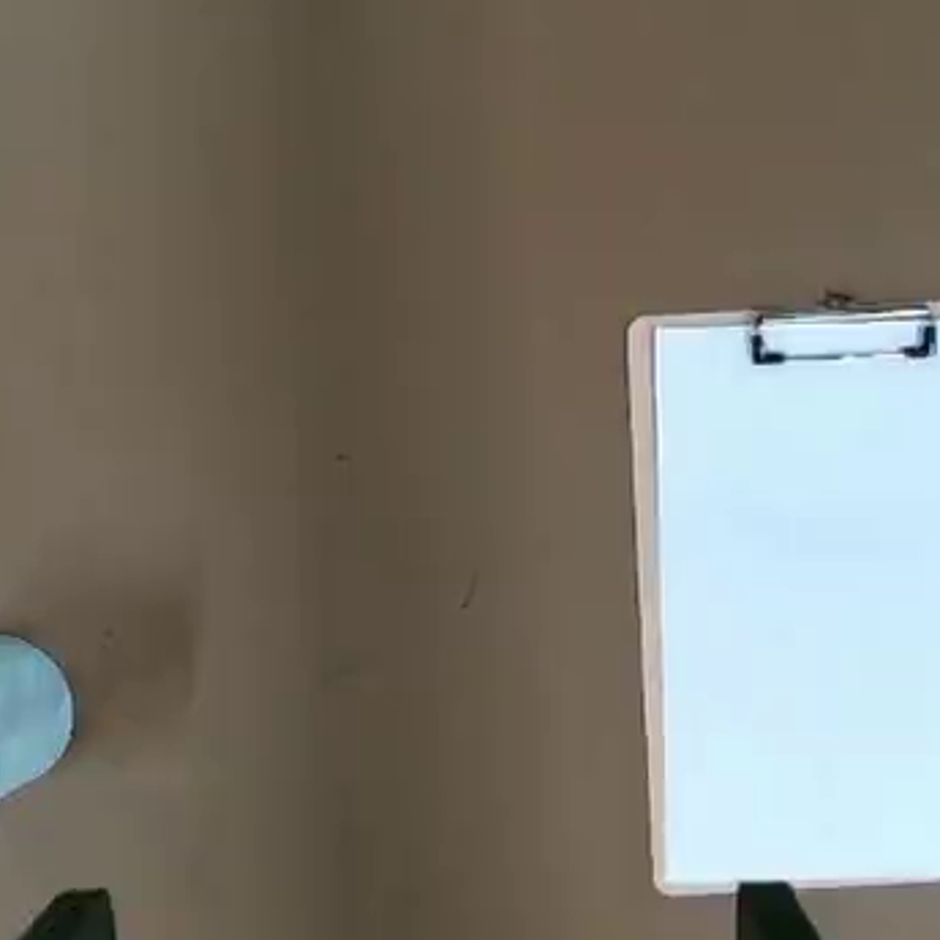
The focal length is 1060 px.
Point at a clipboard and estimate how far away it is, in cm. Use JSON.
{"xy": [851, 461], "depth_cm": 56.1}
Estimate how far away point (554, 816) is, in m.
0.570
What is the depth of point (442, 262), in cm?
55.8
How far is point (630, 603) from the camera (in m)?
0.565
